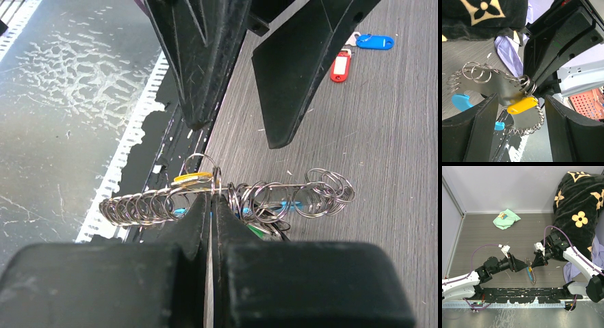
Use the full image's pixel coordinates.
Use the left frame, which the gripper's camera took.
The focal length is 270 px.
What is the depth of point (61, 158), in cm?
40.7
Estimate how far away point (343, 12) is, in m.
0.135
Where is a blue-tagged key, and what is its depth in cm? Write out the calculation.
Pixel: (375, 42)
Endpoints: (355, 40), (393, 44)
Apparent size = √((393 − 355)² + (44 − 40)²) = 38 px
True size ≈ 5.1 cm
Depth = focal length × true size ÷ apparent size = 270 × 5.1 ÷ 38 = 36.2 cm
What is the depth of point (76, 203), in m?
0.374
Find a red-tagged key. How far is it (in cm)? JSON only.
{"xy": [341, 68], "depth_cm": 37.1}
